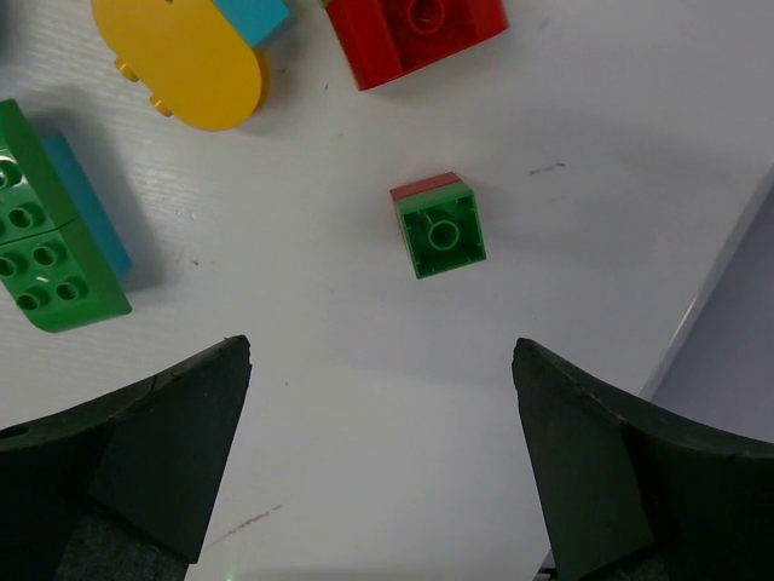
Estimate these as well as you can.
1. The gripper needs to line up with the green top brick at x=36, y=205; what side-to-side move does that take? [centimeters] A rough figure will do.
13 centimeters to the left.
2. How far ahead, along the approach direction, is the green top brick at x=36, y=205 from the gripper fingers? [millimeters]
~54 millimeters.
